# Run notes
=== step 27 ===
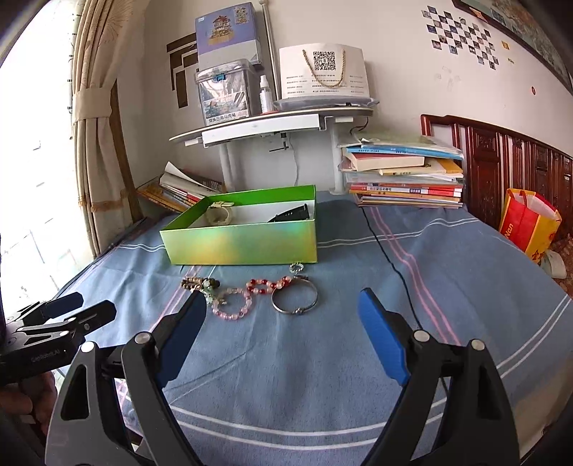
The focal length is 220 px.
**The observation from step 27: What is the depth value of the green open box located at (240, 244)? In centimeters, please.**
33.7 centimeters

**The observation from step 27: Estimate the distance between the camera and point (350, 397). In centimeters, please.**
14.4 centimeters

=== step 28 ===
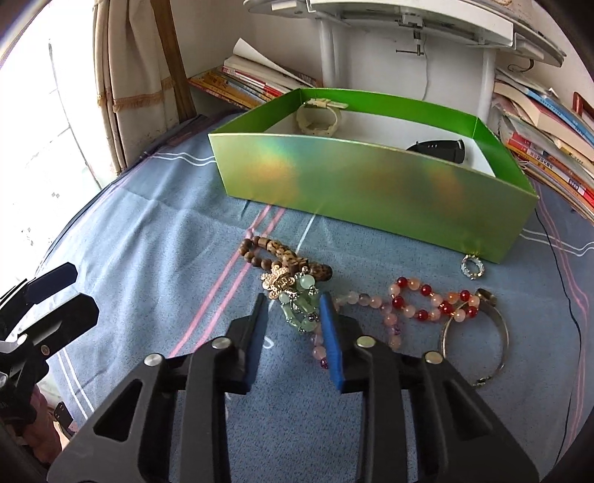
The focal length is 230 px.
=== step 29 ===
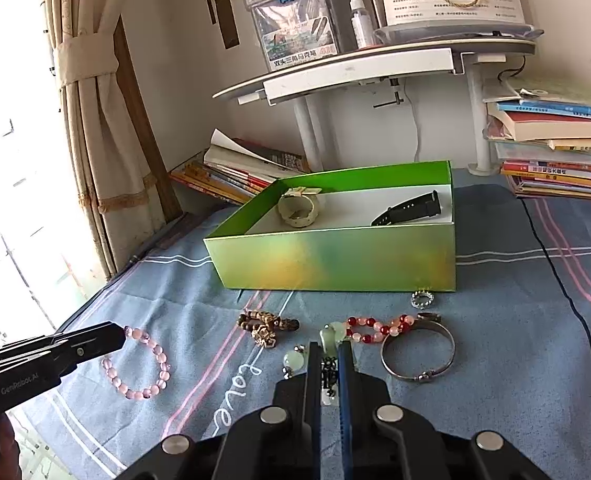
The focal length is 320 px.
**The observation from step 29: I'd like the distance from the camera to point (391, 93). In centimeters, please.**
59.2 centimeters

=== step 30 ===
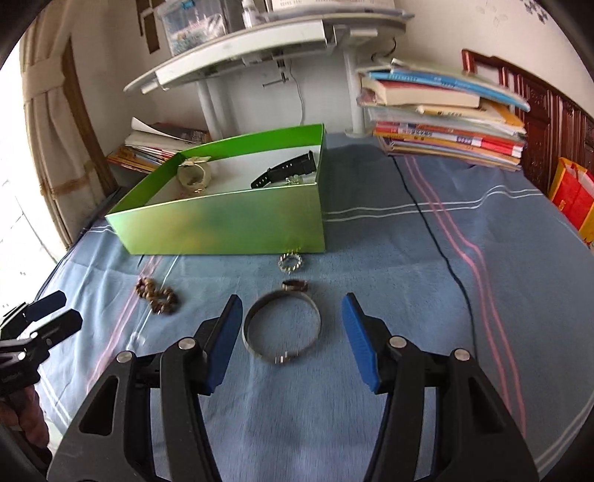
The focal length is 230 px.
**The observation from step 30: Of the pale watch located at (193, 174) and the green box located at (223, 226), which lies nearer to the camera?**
the green box

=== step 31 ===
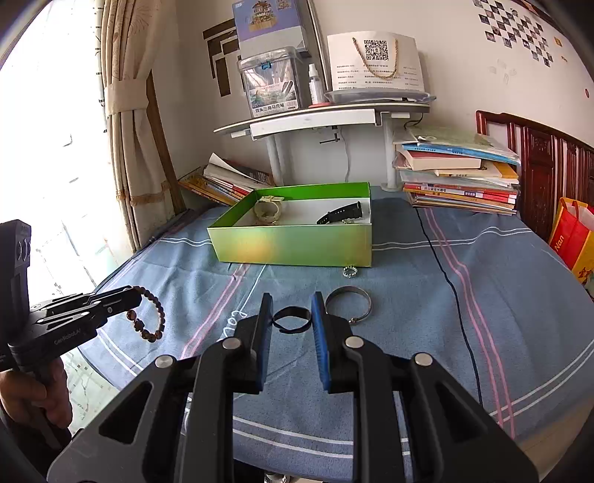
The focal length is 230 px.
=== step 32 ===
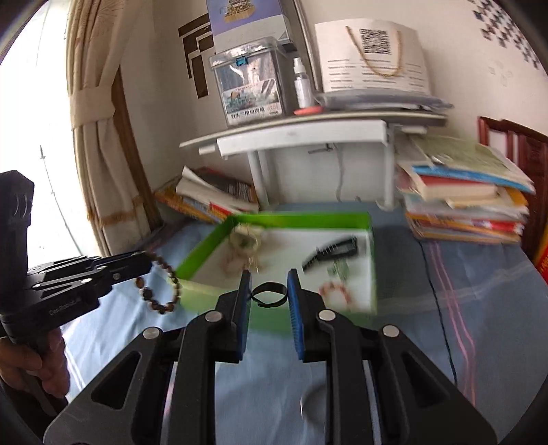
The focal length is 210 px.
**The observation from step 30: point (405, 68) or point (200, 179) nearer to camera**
point (405, 68)

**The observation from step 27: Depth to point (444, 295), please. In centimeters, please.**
22.1 centimeters

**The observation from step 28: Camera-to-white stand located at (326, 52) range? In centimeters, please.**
34.7 centimeters

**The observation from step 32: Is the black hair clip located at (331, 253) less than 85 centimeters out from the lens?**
yes

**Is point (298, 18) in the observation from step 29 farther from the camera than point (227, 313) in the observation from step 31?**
yes

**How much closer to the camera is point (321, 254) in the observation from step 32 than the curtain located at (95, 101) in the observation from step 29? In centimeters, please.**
12.1 centimeters

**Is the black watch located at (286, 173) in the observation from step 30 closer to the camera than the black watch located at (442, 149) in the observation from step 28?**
no

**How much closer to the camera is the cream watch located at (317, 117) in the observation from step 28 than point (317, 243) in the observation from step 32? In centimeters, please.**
7.6 centimeters

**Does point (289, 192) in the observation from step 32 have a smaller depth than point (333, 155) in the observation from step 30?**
no

